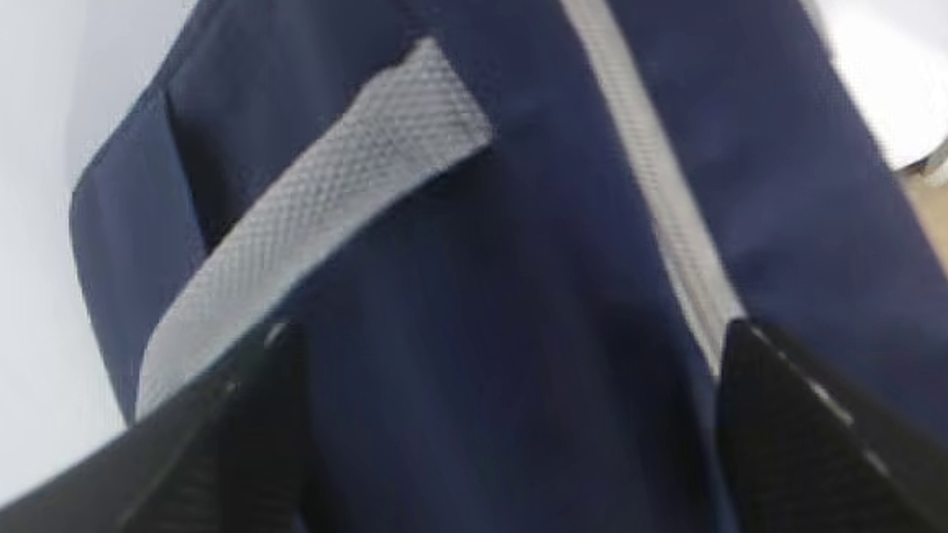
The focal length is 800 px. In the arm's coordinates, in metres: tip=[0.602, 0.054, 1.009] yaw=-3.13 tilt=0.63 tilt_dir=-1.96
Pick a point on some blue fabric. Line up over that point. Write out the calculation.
Blue fabric: pixel (515, 291)
Spot straight below the gripper: (518, 403)
Error right in the image ~ -0.003 m
Error up in the image ~ 0.017 m
Image right, in the arm's axes = (cos(yaw), sin(yaw)) = (cos(-3.13), sin(-3.13)) = (-1.000, -0.012)
Image up, in the arm's axes = (-sin(yaw), cos(yaw)) = (0.012, -1.000)
Move = error right * image right + error up * image up = -0.003 * (-1.000, -0.012) + 0.017 * (0.012, -1.000) = (0.003, -0.017) m
Target = tip + move = (0.602, 0.054) + (0.003, -0.017) = (0.605, 0.037) m
Length of the move = sqrt(0.003**2 + (-0.017)**2) = 0.017 m
Lined up to begin with (within 0.02 m)? 0.017 < 0.02, so yes
